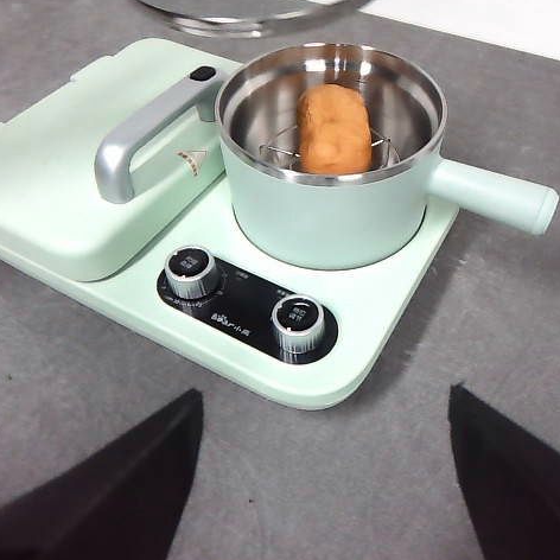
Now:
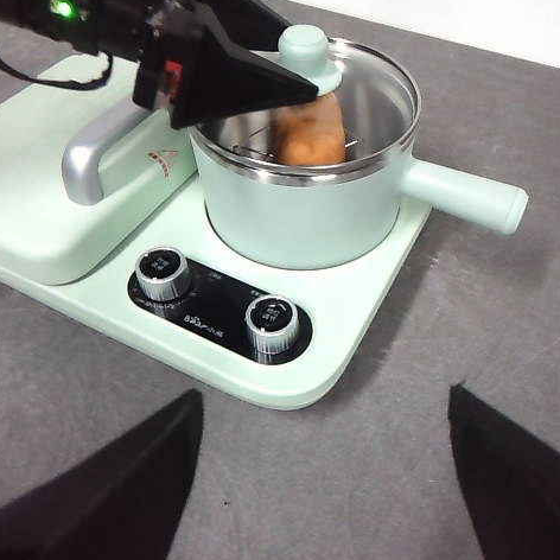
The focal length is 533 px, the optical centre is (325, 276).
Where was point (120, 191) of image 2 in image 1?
[150, 190]
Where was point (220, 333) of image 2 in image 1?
[246, 332]
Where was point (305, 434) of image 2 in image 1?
[329, 435]
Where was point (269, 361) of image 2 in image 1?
[295, 360]
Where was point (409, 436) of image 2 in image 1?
[434, 439]
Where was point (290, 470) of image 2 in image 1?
[314, 470]
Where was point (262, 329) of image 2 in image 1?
[288, 328]
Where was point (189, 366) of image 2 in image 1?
[215, 363]
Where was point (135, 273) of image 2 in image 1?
[165, 271]
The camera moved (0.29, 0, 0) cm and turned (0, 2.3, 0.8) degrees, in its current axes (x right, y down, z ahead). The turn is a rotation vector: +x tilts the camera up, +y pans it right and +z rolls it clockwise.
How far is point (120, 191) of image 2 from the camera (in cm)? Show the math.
Same point in image 1: (150, 190)
Lens distortion: small
Without the rotation = (150, 190) rotated by (0, -2.3, -0.8) degrees = (125, 191)
Shift in x = 125 - 120 = 5 px, too small to triangulate
Depth by eye ≈ 38.1 cm
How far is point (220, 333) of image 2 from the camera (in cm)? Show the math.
Same point in image 1: (246, 332)
Lens distortion: small
Without the rotation = (246, 332) rotated by (0, -2.3, -0.8) degrees = (225, 334)
Shift in x = 225 - 220 = 5 px, too small to triangulate
Depth by eye ≈ 34.2 cm
